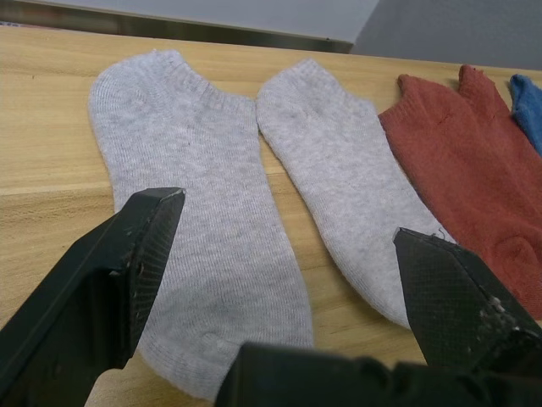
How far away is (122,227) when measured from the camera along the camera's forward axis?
71 millimetres

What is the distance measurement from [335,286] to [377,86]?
200 millimetres

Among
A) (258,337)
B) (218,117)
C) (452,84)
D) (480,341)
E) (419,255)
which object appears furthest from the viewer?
(452,84)

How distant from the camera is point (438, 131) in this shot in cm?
28.4

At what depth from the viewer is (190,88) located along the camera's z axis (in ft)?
0.713

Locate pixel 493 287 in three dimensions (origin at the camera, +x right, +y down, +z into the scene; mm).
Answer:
(49, 18, 74)

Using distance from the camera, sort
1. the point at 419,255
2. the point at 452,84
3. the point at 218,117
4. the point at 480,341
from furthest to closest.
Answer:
the point at 452,84, the point at 218,117, the point at 419,255, the point at 480,341

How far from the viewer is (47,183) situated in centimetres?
16.7

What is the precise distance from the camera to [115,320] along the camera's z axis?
2.65 inches

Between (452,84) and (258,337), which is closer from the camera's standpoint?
(258,337)

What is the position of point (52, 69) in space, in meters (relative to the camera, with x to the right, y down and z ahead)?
(-0.134, -0.082, 0.200)

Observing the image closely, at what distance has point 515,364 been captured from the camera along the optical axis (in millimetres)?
62

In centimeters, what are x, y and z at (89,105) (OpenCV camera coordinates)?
(-10.4, -5.6, 18.9)

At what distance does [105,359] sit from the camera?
2.63 inches

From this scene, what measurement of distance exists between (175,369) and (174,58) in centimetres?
18.6

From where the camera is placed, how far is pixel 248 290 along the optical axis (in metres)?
0.164

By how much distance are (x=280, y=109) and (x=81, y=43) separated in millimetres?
137

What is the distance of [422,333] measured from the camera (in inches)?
3.34

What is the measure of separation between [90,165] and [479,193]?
27.6 cm

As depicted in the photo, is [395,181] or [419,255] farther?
[395,181]

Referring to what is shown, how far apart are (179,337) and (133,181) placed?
8.3cm

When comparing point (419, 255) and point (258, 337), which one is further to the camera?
point (258, 337)

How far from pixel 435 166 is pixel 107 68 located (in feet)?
0.789
